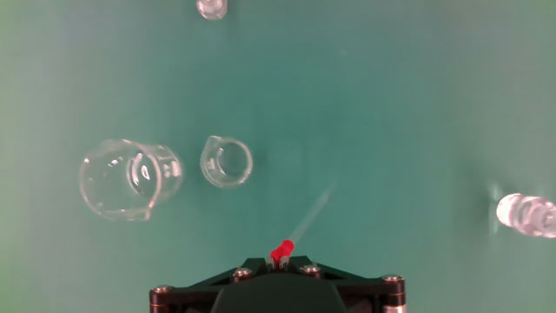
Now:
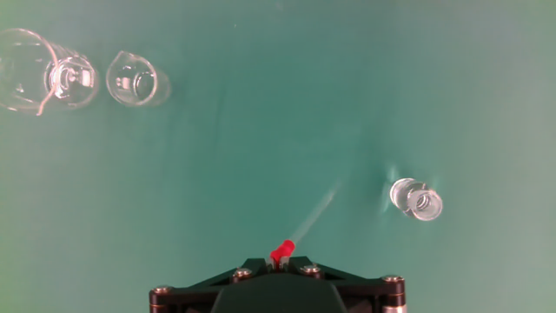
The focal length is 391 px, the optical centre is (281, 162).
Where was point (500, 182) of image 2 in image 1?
out of view
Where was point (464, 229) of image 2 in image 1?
out of view
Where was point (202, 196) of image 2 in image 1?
hidden
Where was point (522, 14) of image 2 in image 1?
out of view
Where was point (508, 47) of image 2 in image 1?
out of view
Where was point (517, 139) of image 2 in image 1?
out of view
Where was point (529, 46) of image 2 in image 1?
out of view
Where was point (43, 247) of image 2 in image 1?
out of view
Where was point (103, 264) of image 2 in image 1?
out of view
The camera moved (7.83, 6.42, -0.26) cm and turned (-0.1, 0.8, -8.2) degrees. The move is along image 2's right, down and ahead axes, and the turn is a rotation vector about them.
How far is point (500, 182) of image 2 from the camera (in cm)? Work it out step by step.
Same point in image 1: out of view, so can't triangulate
Depth: about 53.9 cm
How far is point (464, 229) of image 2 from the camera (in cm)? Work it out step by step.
Same point in image 1: out of view, so can't triangulate
Depth: about 54.8 cm
